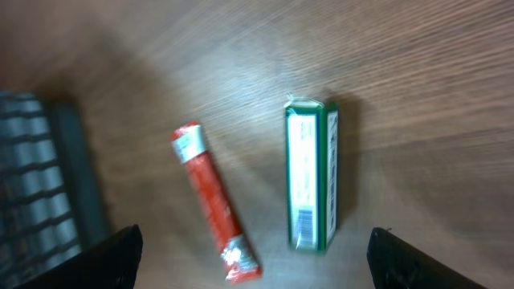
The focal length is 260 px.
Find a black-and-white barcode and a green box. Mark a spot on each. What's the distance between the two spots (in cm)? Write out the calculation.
Black-and-white barcode: pixel (303, 221), depth ≈ 15.9 cm
Green box: pixel (311, 116), depth ≈ 14.8 cm
Offset across the image ≈ 6.3 cm
Depth offset = 15.9 − 14.8 = 1.1 cm
Distance = √(offset across the image² + depth offset²) = √(6.3² + 1.1²) = 6.4 cm
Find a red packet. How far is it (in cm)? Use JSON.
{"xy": [243, 270], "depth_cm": 23.4}
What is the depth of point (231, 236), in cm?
23.4
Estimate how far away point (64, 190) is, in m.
0.34
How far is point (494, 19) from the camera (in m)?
0.13
